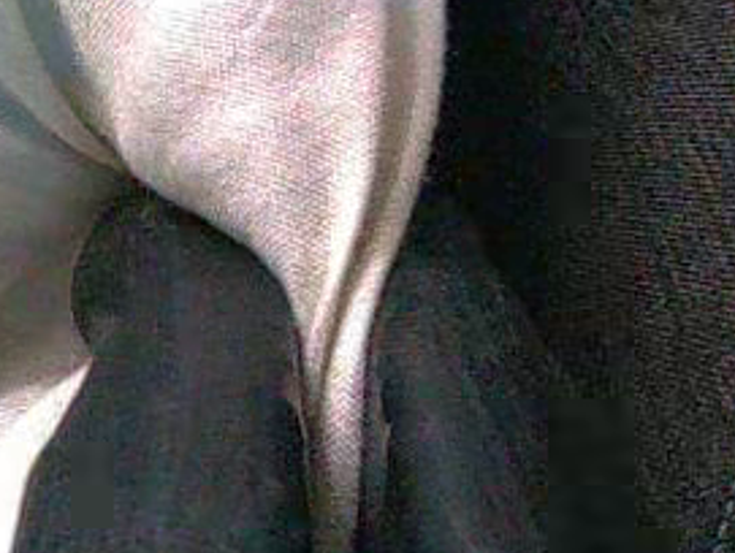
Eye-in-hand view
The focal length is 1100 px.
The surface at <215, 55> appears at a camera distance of 71 millimetres.
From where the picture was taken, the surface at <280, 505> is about 63 millimetres away.
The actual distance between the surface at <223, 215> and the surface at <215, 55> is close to 11 millimetres.
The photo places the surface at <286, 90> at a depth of 70 millimetres.
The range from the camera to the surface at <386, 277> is 73 millimetres.
